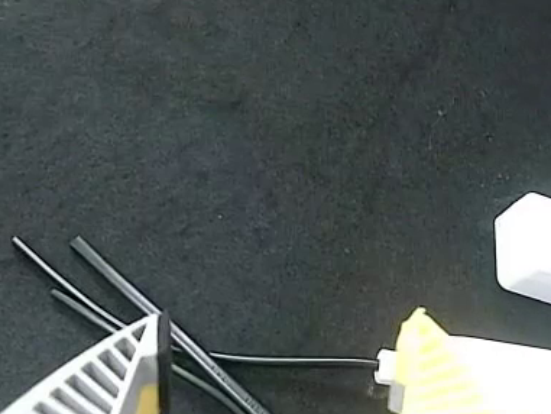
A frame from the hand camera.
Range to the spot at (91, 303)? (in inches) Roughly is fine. 8 inches
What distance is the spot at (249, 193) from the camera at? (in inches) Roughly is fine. 10 inches
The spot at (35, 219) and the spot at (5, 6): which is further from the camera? the spot at (5, 6)
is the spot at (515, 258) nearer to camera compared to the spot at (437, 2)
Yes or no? yes
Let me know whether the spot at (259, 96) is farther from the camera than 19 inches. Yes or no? no
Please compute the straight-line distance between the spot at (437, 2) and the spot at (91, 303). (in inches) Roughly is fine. 8 inches
